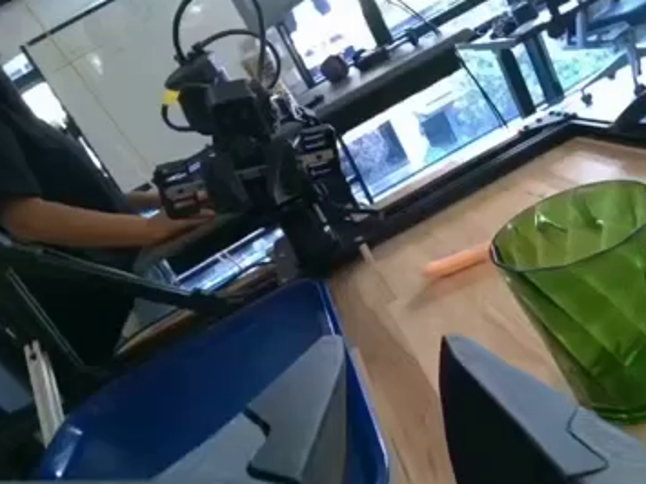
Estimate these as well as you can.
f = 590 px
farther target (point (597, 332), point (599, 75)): Point (599, 75).
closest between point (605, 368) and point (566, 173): Point (605, 368).
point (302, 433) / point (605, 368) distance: 0.284m.
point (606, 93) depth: 3.336m.
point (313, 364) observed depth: 0.090m.
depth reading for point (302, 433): 0.067m.
